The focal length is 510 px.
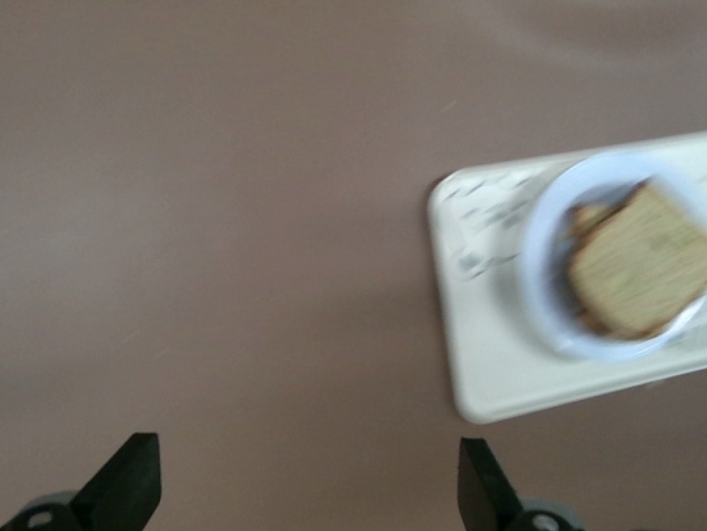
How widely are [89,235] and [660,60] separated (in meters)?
0.627

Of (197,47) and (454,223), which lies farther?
(454,223)

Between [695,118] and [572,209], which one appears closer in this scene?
[572,209]

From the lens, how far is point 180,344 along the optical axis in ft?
1.609

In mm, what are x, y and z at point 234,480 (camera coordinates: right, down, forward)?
(-121, 218, 508)

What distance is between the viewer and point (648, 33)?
56.3cm

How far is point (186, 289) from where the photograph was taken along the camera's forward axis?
48.8cm

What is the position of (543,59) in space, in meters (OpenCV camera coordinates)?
(0.201, -0.218, 0.542)

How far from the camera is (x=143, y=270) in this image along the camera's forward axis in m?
0.480

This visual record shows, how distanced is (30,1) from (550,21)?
0.506m

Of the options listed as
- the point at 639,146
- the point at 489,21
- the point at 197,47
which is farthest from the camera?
the point at 639,146

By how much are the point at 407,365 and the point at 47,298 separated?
357mm

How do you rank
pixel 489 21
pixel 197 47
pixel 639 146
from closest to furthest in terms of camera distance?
1. pixel 197 47
2. pixel 489 21
3. pixel 639 146

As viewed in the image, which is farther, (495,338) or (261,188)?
(495,338)

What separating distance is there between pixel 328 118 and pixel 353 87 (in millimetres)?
41

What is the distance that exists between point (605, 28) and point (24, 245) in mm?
629

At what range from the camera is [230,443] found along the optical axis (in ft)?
1.658

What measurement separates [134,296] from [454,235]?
32.6cm

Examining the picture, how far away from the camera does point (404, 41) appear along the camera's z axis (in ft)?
1.683

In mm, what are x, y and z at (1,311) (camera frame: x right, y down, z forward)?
(-325, 42, 458)

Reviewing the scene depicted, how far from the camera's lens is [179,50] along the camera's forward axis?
0.474m

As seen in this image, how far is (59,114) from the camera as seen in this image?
0.457 metres

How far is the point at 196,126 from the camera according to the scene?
481 millimetres
